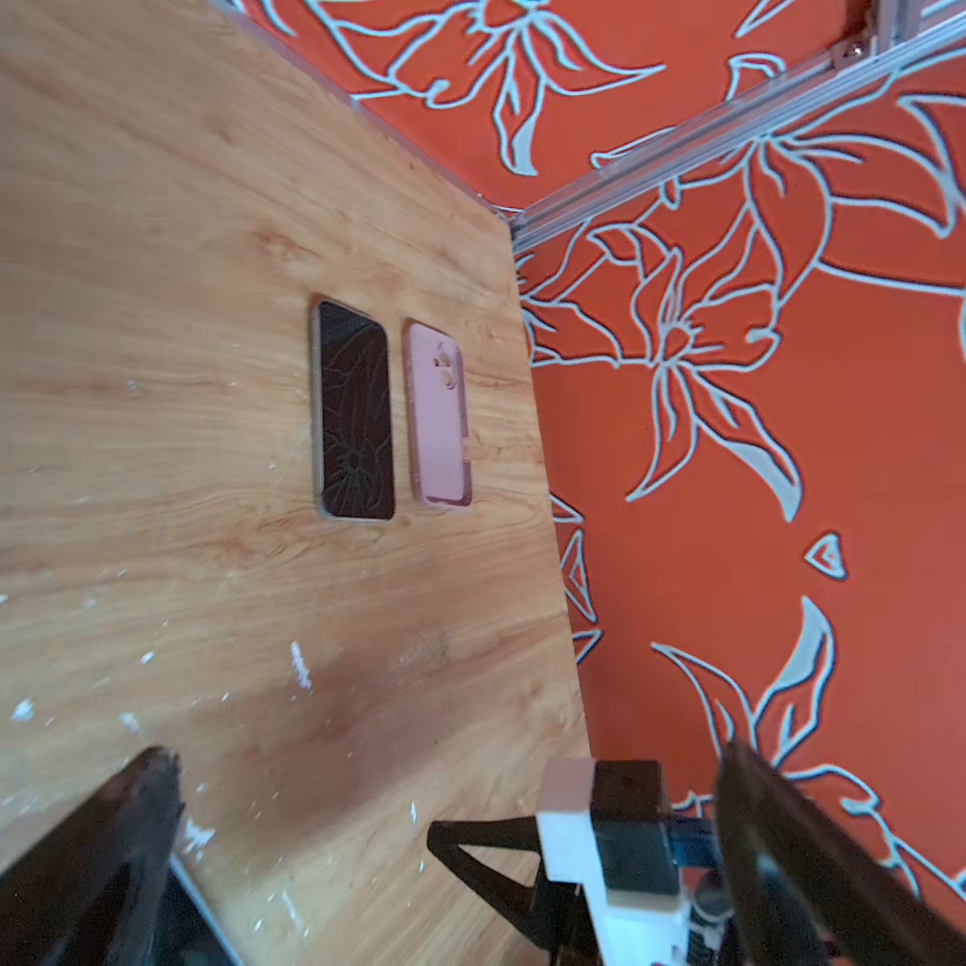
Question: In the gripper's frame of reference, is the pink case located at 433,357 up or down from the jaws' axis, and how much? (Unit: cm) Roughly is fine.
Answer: 5 centimetres down

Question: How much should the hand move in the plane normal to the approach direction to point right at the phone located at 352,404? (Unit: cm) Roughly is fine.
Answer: 6 centimetres left, then 5 centimetres down

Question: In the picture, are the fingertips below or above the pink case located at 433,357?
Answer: below

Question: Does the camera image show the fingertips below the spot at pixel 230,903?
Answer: no

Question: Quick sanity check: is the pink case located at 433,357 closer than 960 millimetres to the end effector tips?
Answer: yes

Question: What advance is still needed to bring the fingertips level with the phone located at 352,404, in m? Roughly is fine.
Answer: 0.31 metres

